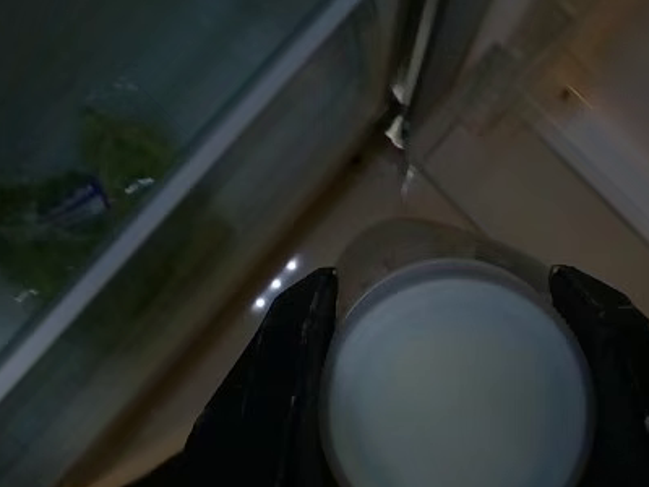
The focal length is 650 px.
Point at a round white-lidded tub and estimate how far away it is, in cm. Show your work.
Location: (456, 426)
Edges: (322, 373), (595, 405)
Apparent size = sqrt((595 - 322)^2 + (405 - 373)^2) = 275 px
Real size: about 3.6 cm
Distance = focal length * real size / apparent size = 650 * 3.6 / 275 = 8.5 cm
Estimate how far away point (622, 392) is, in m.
0.079
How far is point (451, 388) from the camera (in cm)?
8.6
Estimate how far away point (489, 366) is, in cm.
8.7
